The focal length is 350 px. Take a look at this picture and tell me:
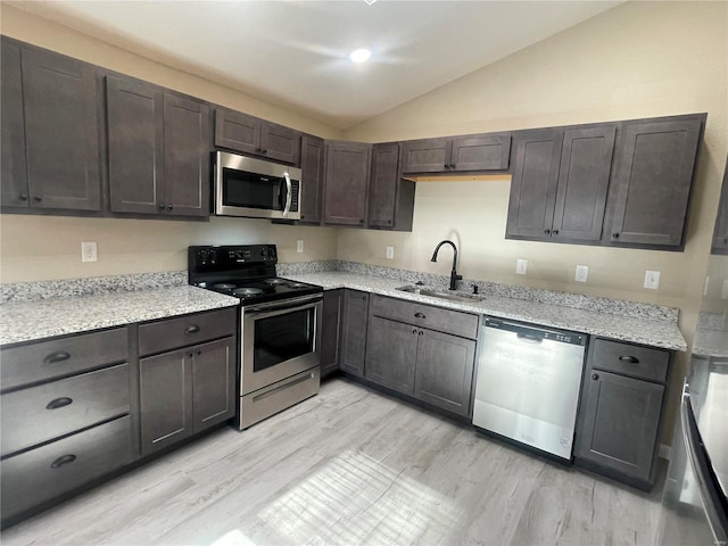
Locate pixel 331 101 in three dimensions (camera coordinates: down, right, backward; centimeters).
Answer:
(-159, -30, -329)

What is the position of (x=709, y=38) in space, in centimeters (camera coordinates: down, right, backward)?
(-145, 213, -218)

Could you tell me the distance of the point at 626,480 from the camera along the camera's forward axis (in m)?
2.15

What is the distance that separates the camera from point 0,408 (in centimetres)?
149

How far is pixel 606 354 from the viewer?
210 centimetres

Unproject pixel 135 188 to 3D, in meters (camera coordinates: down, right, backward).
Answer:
(-0.50, -1.35, -2.10)

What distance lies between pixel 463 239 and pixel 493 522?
210 centimetres

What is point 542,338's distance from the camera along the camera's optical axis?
7.46 ft

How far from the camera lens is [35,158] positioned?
173 cm

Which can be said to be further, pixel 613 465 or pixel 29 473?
pixel 613 465

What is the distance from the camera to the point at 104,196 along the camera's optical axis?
6.54 feet

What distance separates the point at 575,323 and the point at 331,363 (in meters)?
2.00

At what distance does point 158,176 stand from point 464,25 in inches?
87.8

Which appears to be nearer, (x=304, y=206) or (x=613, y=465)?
(x=613, y=465)

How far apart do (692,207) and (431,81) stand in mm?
2144

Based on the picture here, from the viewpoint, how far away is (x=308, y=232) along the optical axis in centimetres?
372

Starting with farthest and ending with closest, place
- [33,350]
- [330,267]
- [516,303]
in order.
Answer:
[330,267] → [516,303] → [33,350]

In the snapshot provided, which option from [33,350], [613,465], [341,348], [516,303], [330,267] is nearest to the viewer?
[33,350]

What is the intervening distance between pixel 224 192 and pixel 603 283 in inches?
110

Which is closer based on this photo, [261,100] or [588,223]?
[588,223]

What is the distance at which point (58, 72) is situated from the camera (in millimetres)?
1760

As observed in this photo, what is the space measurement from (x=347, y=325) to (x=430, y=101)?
2222 millimetres

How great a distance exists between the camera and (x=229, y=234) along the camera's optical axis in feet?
9.76
